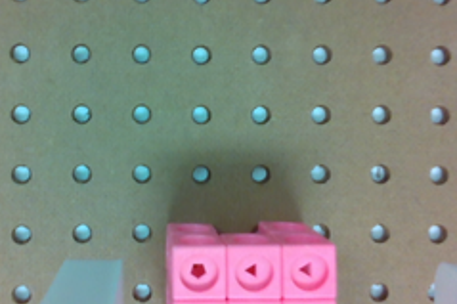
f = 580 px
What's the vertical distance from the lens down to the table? 23.8 centimeters
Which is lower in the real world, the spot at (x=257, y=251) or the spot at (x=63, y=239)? The spot at (x=63, y=239)
